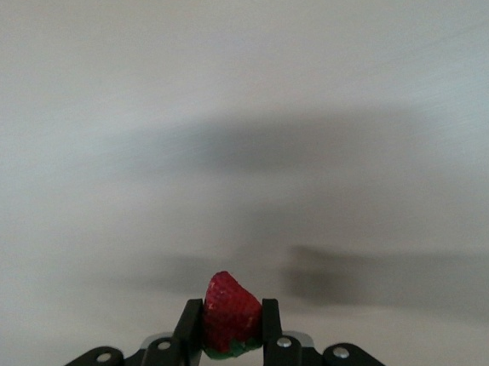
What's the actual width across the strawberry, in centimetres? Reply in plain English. 2.6 centimetres
